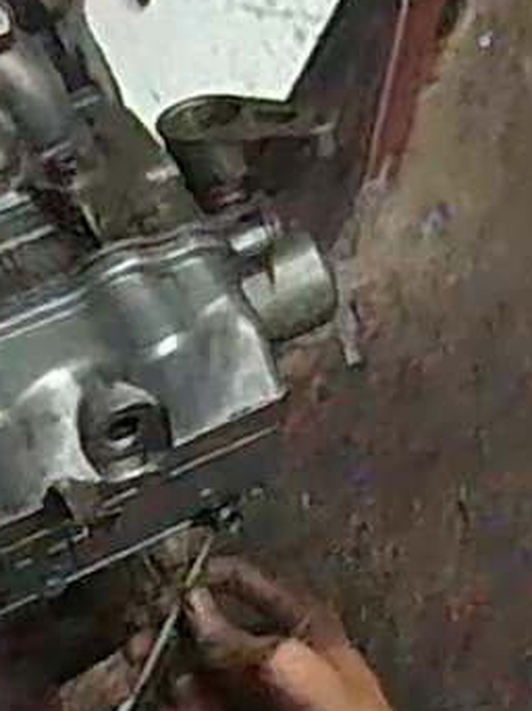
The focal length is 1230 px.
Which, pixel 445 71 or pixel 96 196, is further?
pixel 445 71

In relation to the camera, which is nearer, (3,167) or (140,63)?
(3,167)

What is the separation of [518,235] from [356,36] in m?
0.509

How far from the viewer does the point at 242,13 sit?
0.844 metres

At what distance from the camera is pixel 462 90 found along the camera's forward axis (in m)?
1.660

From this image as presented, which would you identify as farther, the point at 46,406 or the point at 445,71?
the point at 445,71

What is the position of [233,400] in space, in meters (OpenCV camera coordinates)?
(-0.012, 0.017, 0.469)

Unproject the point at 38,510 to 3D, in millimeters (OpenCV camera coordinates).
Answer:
(-84, 57, 446)

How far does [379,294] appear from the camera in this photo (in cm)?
148.0

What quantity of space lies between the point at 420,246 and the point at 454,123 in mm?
180

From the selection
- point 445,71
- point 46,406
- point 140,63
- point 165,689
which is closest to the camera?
point 46,406

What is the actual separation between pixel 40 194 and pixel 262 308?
0.349 feet

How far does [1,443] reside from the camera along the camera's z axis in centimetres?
43.4

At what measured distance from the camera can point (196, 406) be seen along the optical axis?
46.3 cm

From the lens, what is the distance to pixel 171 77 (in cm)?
82.0

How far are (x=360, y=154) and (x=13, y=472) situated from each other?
3.430 feet

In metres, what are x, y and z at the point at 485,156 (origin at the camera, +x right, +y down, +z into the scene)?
(0.283, -0.254, 1.640)

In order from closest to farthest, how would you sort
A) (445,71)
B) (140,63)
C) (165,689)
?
1. (165,689)
2. (140,63)
3. (445,71)

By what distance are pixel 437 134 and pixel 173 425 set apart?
3.794 feet

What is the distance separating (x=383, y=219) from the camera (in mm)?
1527

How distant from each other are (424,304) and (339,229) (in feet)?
0.488

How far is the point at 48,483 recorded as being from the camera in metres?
0.445

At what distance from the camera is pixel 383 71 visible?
1.230 m
